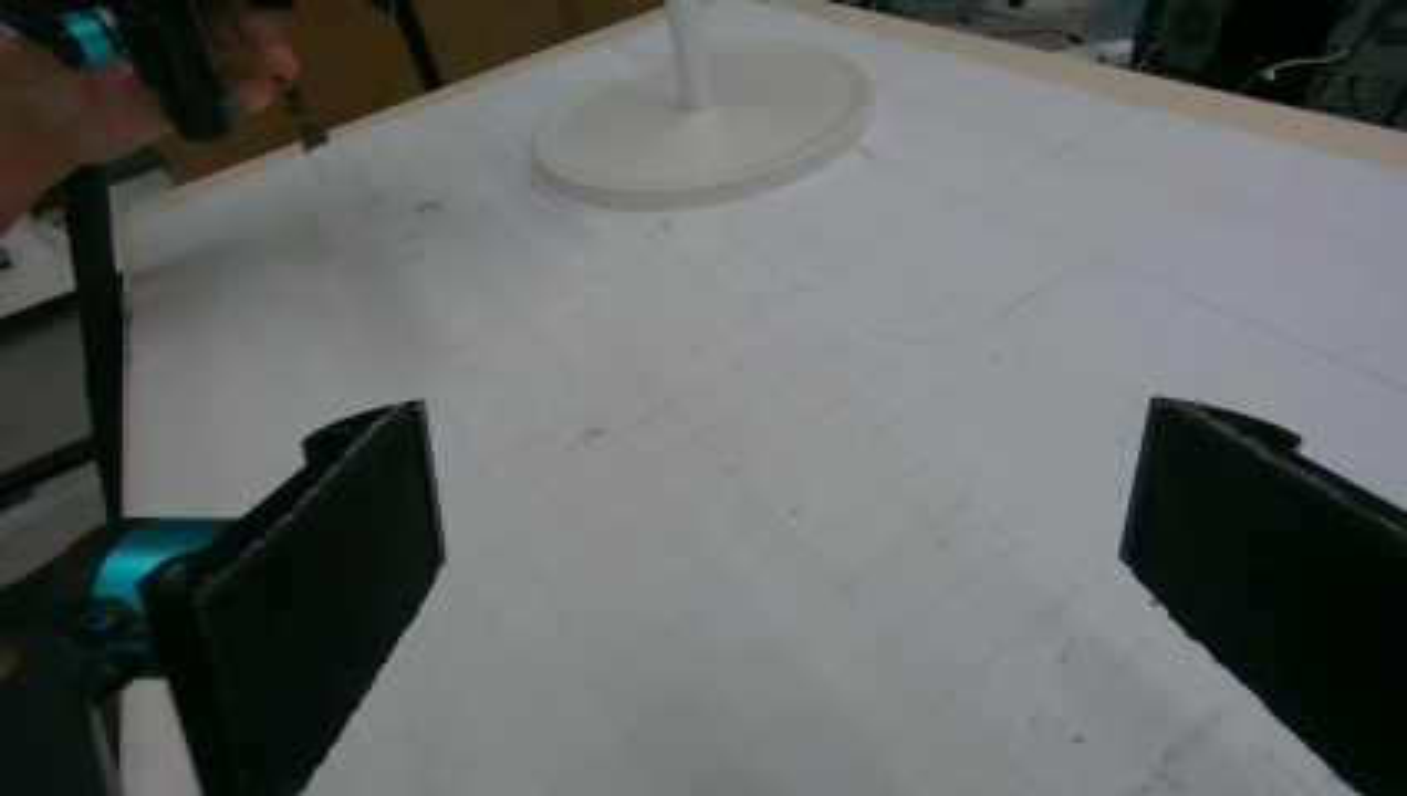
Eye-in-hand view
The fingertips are 10.2 centimetres off the table.
